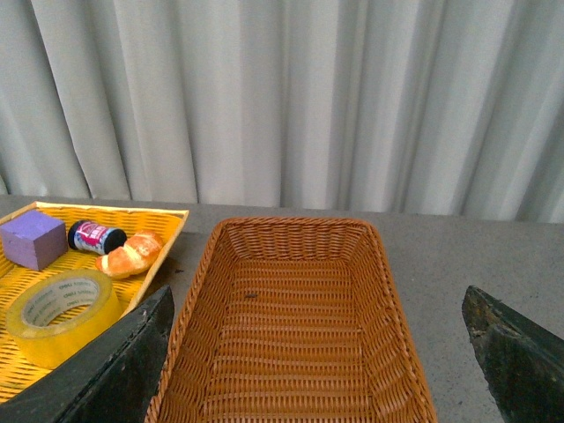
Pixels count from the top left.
Input: Please determine the vector pointing from the gripper's fingertips to the tape, with components in cm along the camera axes (x right, y down, z forward).
Output: (-25.5, 11.4, 26.3)
